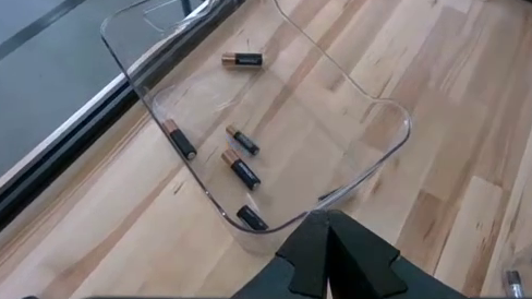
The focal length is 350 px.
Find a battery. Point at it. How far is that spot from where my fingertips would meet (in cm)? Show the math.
Where the fingertips would meet: at (330, 227), depth ~ 11.0 cm
Battery: at (245, 174), depth ~ 35.7 cm
Forward = object depth - fingertip depth = 35.7 - 11.0 = 24.7 cm
Right of the fingertips ~ -6.3 cm
Down from the fingertips ~ -1.1 cm
Distance = sqrt(forward**2 + right**2 + down**2) = sqrt(24.7**2 + (-6.3)**2 + (-1.1)**2) = 25.5 cm
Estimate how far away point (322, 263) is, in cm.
7.0
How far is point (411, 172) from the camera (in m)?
0.382
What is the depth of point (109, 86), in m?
0.395
